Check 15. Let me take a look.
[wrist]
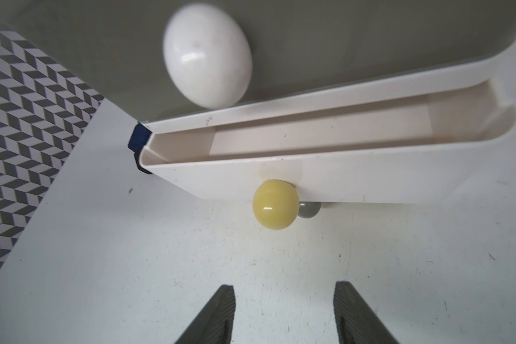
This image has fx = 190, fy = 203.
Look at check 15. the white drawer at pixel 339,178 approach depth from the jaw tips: 3.4 centimeters.
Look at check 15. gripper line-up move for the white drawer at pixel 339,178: 3.2 centimeters to the right, then 4.1 centimeters up.
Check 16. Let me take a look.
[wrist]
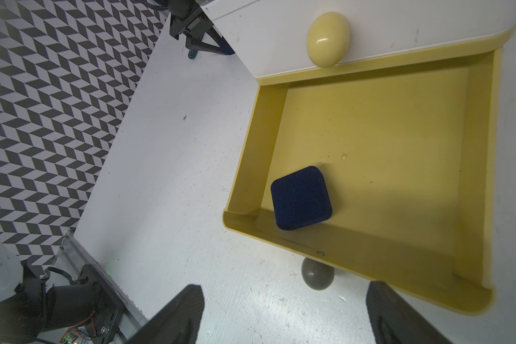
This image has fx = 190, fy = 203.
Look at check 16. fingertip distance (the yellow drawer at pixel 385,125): 17.9 centimeters.
